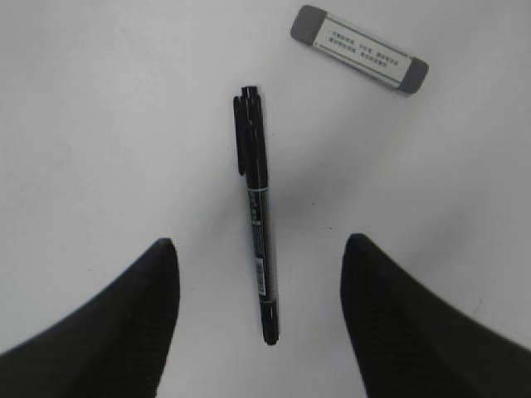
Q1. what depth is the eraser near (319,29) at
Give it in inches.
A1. About 7.3 inches from the camera.

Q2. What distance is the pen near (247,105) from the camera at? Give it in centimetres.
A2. Close to 19.1 centimetres.

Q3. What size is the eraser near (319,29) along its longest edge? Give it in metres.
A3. That's around 0.066 metres.

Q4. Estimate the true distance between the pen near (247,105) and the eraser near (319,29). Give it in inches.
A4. I get 1.9 inches.

